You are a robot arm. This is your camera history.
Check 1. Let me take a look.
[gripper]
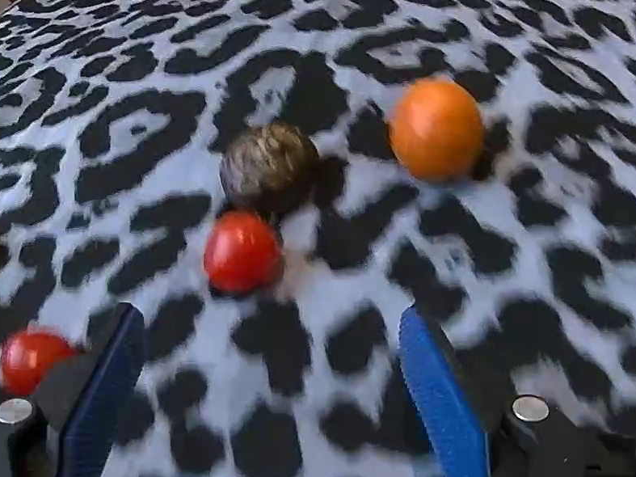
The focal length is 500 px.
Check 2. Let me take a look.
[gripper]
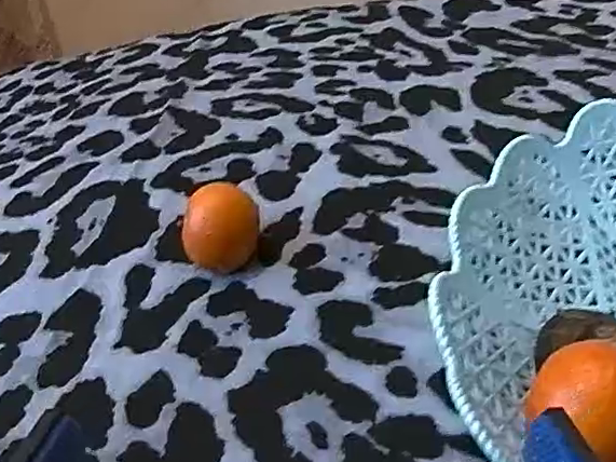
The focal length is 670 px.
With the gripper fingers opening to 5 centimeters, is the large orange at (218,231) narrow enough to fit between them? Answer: yes
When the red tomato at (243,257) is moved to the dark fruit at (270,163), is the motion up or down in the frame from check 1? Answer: up
